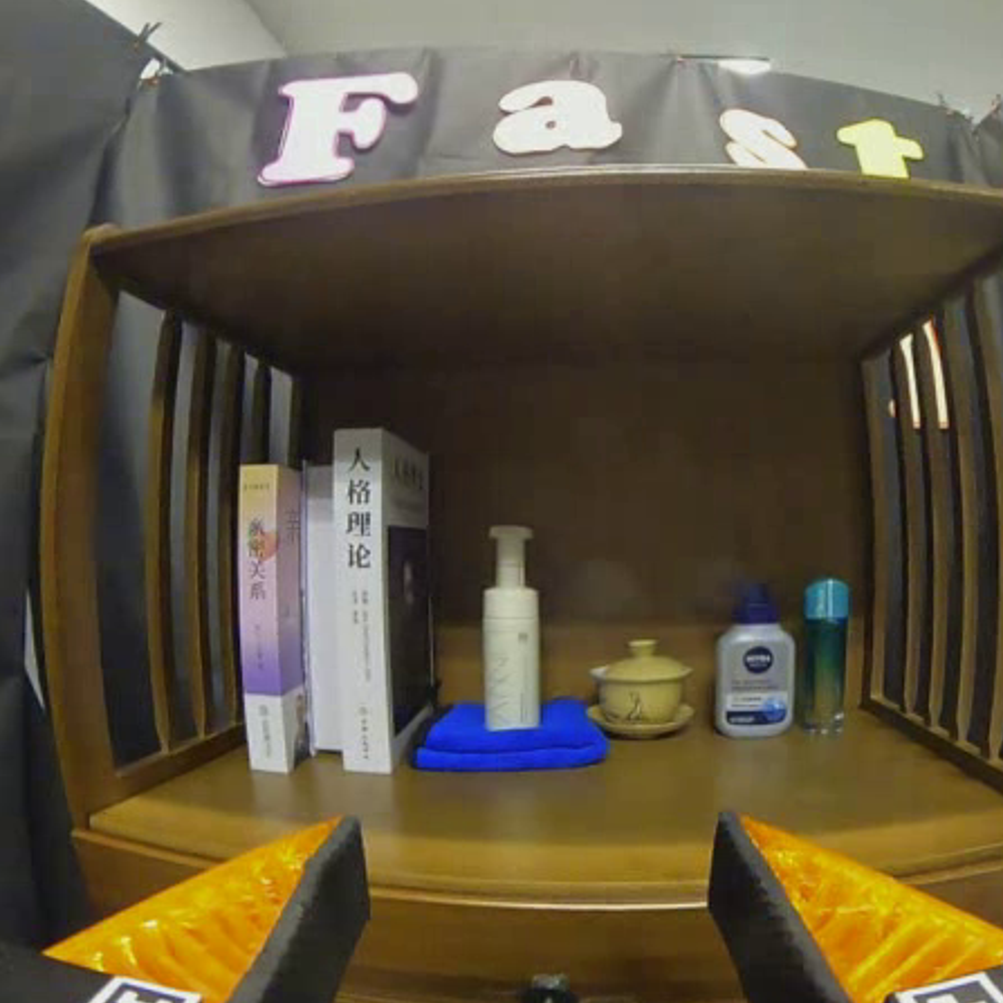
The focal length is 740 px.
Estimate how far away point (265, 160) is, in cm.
114.6
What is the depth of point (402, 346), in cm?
59.0
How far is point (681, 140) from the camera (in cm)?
127.9
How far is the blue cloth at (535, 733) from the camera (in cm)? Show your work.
Actual size ≈ 12.4 cm
Opposite edges: (424, 739), (601, 731)
Size in the image = √((601 − 424)² + (739 − 731)²) = 177 px
Distance = focal length × actual size ÷ size in the image = 740 × 12.4 ÷ 177 = 51.8 cm
